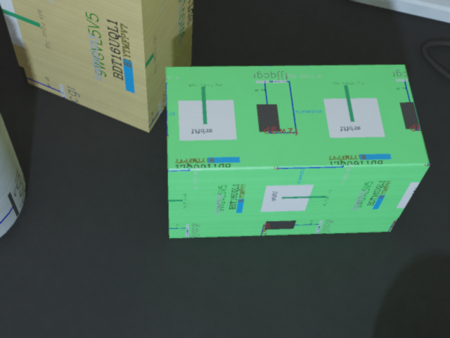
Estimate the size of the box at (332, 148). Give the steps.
Physical size ≈ 13.1 cm
Endpoints: (167, 152), (424, 147)
Size in the image = sqrt((424 - 167)^2 + (152 - 147)^2) = 257 px
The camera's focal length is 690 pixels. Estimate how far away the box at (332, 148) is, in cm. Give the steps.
Distance = focal length * physical size / size in the image = 690 * 13.1 / 257 = 35.2 cm
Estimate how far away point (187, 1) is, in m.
0.407
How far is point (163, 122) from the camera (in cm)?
44.3
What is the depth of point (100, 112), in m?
0.442
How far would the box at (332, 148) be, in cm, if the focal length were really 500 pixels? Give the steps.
Distance = focal length * physical size / size in the image = 500 * 13.1 / 257 = 25.5 cm
